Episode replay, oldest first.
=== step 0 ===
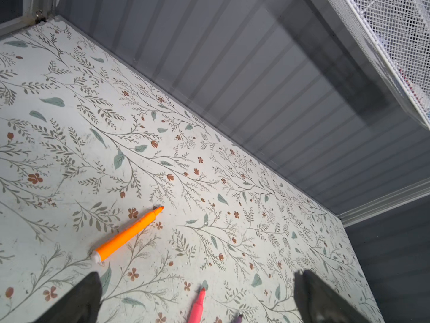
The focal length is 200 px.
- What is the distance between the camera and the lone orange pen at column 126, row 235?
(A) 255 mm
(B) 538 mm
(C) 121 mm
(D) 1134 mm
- (A)
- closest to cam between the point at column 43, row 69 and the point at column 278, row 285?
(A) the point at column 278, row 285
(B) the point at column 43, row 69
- (B)
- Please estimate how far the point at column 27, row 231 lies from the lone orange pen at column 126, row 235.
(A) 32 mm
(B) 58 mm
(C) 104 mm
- (C)
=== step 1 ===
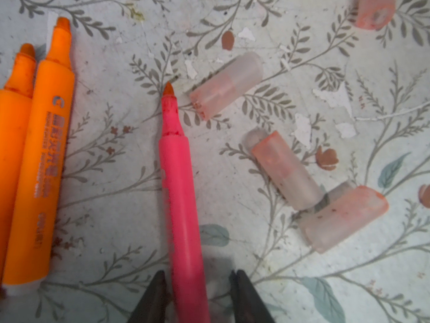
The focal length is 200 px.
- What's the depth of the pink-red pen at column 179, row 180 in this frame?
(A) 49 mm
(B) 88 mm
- (B)
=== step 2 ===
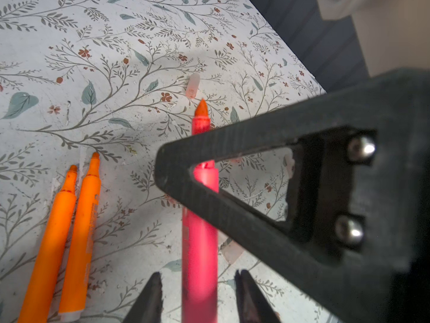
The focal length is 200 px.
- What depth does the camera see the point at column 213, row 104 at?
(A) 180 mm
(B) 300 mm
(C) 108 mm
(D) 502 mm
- (B)
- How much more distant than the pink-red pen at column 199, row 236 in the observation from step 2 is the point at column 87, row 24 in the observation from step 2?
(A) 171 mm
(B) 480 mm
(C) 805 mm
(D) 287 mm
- (A)
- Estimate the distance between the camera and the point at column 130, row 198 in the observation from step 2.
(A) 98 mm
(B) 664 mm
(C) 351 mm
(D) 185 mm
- (D)
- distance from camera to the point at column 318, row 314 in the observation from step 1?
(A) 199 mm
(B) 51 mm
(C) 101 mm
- (C)
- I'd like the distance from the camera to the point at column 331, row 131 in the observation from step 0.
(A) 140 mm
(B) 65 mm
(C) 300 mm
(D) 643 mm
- (D)
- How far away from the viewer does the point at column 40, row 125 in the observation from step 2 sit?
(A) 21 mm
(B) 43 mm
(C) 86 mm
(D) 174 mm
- (D)
